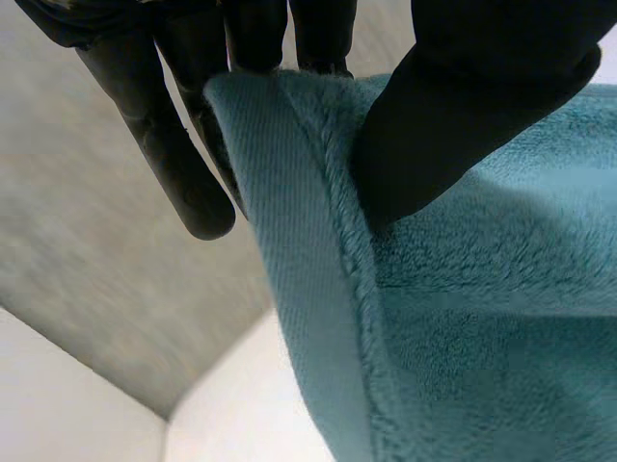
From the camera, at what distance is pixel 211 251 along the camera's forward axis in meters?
0.615

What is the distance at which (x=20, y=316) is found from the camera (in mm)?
559

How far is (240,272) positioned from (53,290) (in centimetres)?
27.9

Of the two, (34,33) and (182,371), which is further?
(182,371)

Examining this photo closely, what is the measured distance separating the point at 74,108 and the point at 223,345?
0.429 metres

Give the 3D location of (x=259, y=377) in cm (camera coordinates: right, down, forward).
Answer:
(-7.0, 20.3, 53.2)

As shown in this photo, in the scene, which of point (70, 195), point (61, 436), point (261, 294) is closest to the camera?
point (61, 436)

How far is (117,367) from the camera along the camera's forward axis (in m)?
0.610

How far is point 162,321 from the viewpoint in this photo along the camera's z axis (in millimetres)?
615

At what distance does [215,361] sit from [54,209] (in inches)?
13.65

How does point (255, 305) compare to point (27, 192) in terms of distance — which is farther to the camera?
point (255, 305)

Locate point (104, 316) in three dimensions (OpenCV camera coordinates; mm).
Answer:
(-322, 129, 590)

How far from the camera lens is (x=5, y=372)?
0.467m

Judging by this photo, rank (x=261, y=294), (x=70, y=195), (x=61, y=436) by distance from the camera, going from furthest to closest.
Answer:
(x=261, y=294) > (x=70, y=195) > (x=61, y=436)

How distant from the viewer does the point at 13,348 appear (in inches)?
19.77

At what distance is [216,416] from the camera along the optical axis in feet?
1.763

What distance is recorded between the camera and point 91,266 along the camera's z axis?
572 millimetres

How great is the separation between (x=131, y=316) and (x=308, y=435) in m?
0.357

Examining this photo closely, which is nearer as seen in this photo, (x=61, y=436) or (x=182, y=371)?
(x=61, y=436)

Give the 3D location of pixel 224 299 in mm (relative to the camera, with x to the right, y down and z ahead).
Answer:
(-143, 110, 636)

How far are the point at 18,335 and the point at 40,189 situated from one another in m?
0.208

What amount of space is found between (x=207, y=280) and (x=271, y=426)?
26.2 cm

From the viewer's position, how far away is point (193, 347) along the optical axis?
63.7 cm
